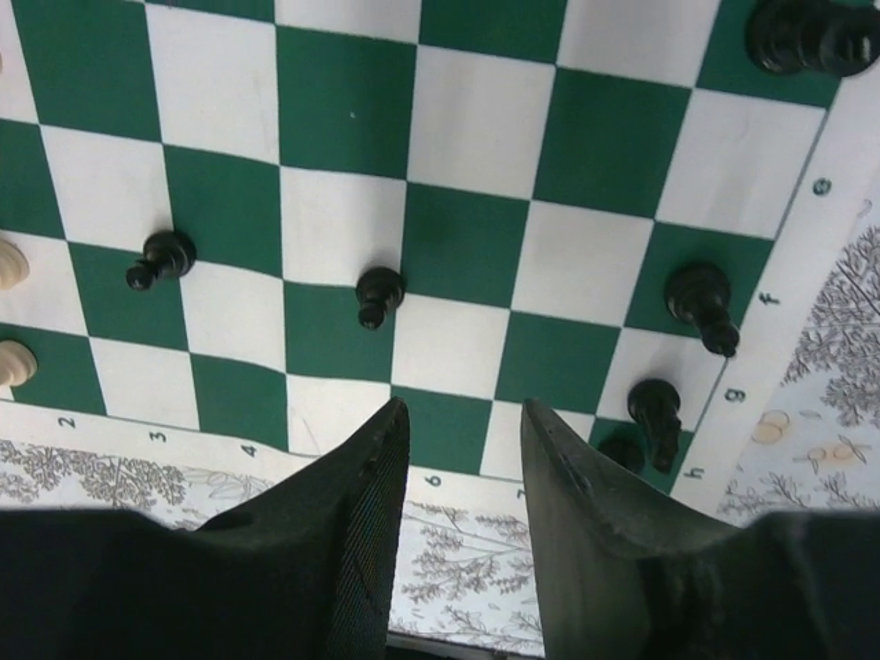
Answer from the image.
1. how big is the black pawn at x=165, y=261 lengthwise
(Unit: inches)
0.8 inches.
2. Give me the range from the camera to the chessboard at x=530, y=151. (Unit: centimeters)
16.8 centimeters.
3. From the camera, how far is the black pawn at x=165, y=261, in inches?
7.2 inches.
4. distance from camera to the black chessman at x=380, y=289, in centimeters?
18.5 centimeters.
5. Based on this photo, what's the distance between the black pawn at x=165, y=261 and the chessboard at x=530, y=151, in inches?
4.6 inches.
